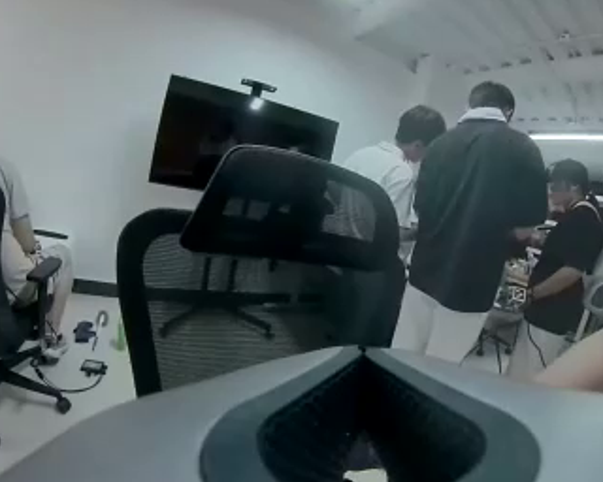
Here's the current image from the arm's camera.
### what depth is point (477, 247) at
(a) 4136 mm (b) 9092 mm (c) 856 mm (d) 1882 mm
(c) 856 mm

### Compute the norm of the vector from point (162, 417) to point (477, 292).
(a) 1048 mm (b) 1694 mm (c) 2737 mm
(a) 1048 mm

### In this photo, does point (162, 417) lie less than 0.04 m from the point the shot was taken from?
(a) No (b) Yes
(a) No

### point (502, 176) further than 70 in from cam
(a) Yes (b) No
(b) No

